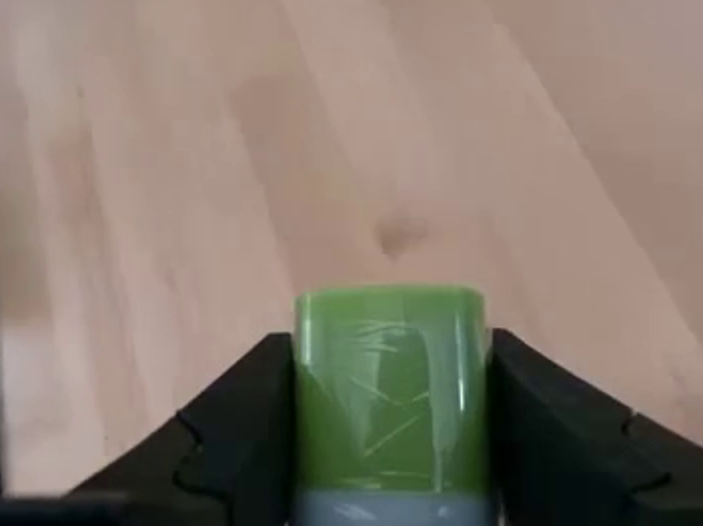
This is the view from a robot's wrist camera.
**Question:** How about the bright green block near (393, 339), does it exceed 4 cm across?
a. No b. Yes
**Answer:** a

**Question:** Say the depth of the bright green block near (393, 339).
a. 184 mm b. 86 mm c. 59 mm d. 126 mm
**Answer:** b

